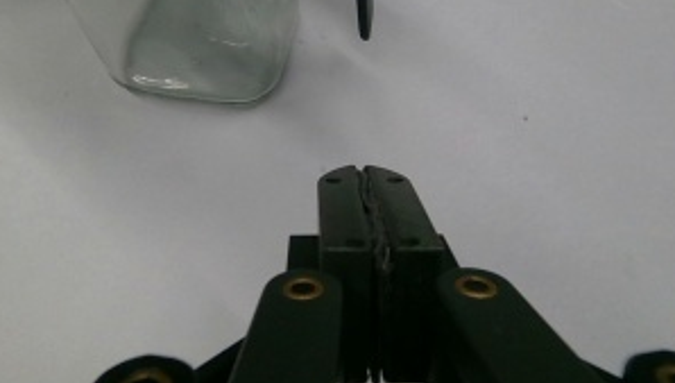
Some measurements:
What is the true 3D distance from the jar near (180, 30) to the spot at (159, 334)? It may not be in the frame, in which case answer "None". -> The distance from the jar near (180, 30) to the spot at (159, 334) is 102 mm.
Say how far the spot at (282, 254) is from the spot at (89, 354). -> Taking depth into account, the spot at (282, 254) and the spot at (89, 354) are 69 mm apart.
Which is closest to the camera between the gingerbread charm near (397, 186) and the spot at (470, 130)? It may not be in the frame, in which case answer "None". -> None
